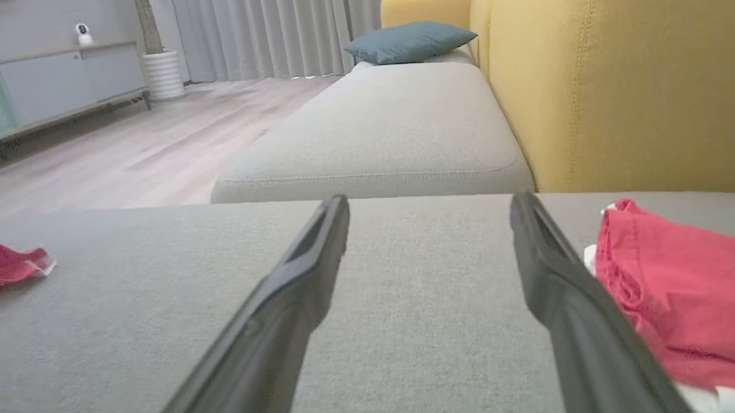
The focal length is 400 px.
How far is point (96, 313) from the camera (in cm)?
30.4
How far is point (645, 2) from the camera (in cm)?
47.8
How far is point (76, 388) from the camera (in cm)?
24.2
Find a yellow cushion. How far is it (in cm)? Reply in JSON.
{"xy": [646, 28], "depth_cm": 48.6}
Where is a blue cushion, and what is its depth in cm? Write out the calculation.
Pixel: (400, 45)
Endpoints: (354, 56), (467, 30)
Span in the image = √((467 − 354)² + (56 − 30)²) = 116 px
Physical span ≈ 52.1 cm
Distance = focal length × physical span / span in the image = 400 × 52.1 / 116 = 179.7 cm
